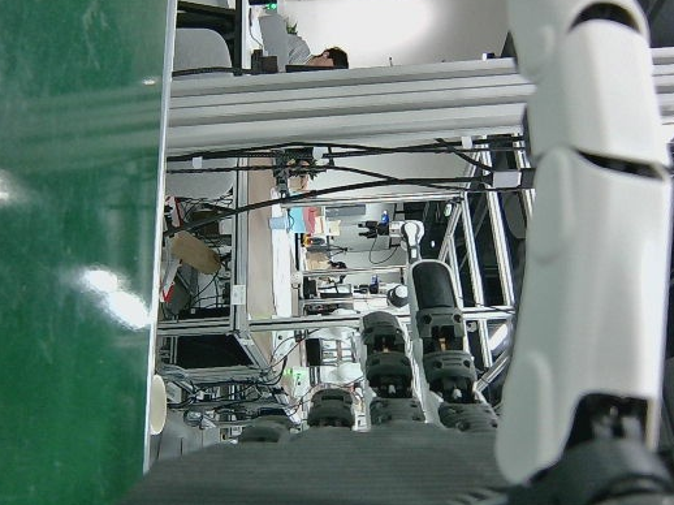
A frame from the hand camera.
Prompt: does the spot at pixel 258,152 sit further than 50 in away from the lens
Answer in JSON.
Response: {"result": false}

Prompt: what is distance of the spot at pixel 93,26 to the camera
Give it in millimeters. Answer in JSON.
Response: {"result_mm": 247}

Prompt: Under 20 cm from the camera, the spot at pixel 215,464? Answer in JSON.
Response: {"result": true}

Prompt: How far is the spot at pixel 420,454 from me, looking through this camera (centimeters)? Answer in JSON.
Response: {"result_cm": 9.7}

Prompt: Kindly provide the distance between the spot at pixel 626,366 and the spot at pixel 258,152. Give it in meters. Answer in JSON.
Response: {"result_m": 0.572}

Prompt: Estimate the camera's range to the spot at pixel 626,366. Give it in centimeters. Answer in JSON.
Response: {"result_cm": 6.9}

